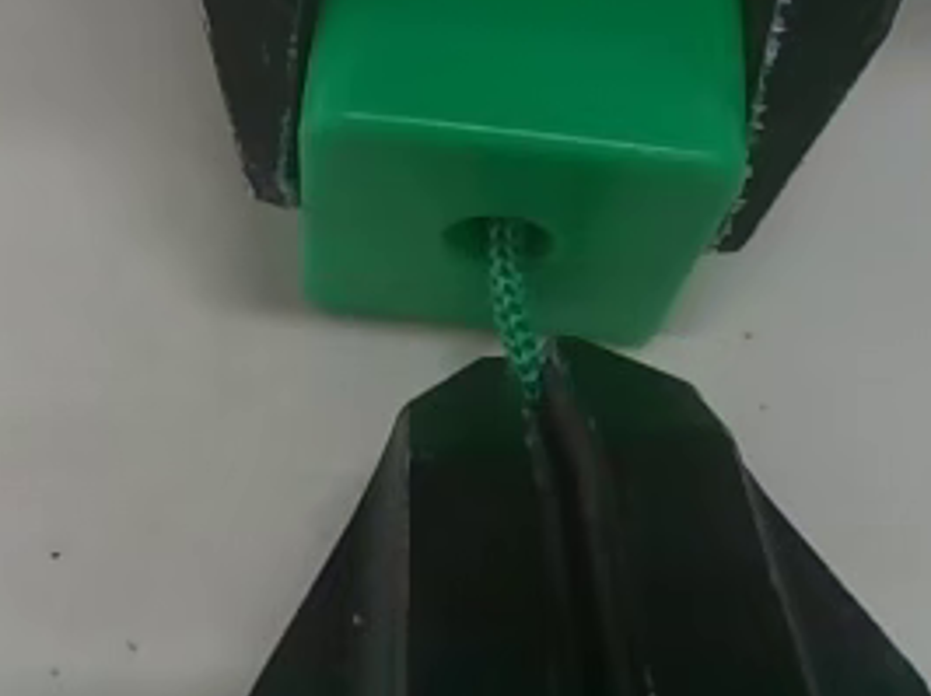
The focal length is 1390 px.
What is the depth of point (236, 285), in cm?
10.6
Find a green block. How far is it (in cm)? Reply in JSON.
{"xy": [530, 43], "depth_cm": 8.5}
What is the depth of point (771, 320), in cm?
10.7
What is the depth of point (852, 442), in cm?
10.3
